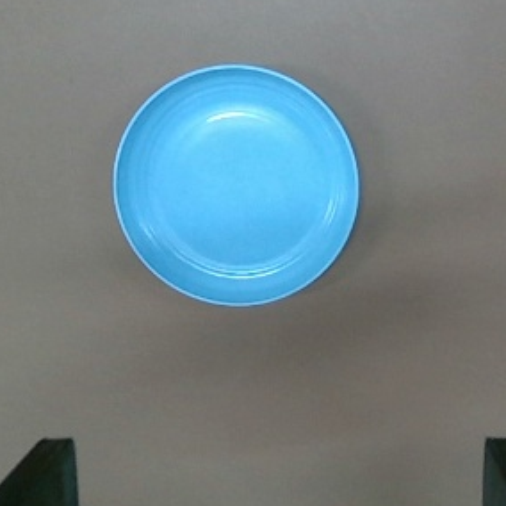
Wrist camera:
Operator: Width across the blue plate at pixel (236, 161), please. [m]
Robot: 0.197 m.
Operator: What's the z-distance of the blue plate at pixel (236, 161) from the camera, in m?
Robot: 0.574 m.
